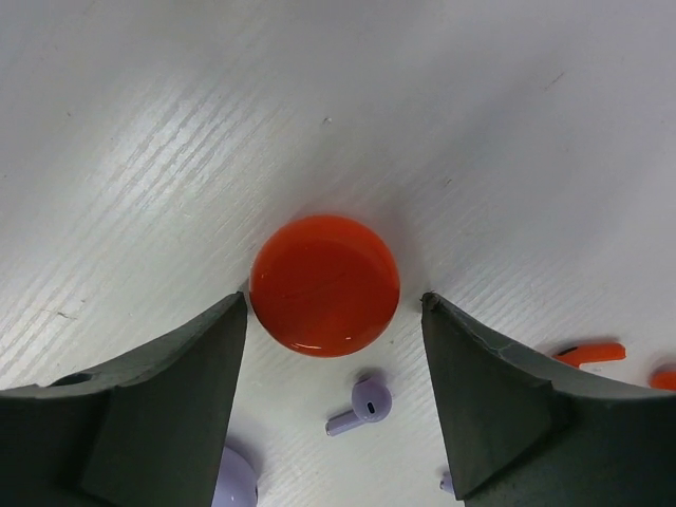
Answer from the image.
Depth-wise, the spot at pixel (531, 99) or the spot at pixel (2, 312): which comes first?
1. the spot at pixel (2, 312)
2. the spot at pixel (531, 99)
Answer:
2.
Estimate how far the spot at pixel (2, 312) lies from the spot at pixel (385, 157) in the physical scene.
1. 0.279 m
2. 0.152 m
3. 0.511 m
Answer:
2.
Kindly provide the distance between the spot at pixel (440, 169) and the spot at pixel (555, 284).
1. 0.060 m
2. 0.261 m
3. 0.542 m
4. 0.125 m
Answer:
1.
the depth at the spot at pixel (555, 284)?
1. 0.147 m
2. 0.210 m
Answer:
1.
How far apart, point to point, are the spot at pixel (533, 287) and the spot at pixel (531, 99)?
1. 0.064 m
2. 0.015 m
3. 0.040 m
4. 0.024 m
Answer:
1.
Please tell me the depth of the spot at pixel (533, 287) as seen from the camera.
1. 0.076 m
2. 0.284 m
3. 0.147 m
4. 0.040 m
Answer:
3.
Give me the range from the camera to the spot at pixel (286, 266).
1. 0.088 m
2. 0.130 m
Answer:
2.
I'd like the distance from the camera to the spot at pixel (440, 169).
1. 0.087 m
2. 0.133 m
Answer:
2.
